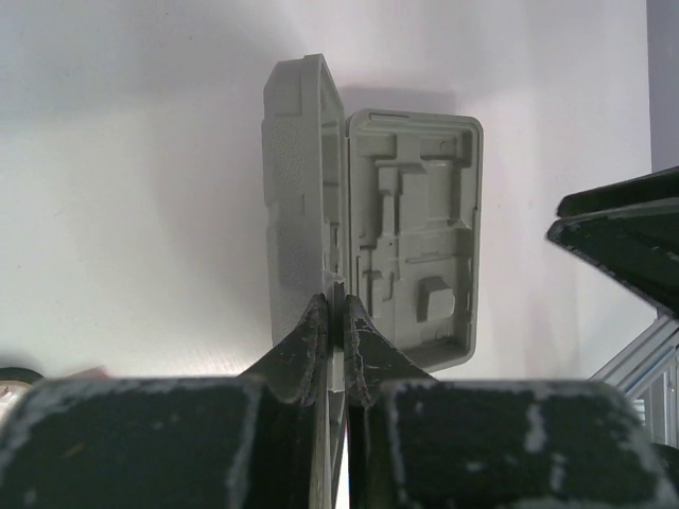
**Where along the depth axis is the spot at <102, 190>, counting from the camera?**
223 millimeters

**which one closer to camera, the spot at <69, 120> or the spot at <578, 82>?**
The spot at <69, 120>

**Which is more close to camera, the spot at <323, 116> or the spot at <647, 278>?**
The spot at <323, 116>

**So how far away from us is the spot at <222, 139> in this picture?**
251 millimeters

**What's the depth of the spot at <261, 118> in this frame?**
264 millimeters

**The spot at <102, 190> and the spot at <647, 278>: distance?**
286 millimeters

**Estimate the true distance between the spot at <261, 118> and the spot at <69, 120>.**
105 millimeters

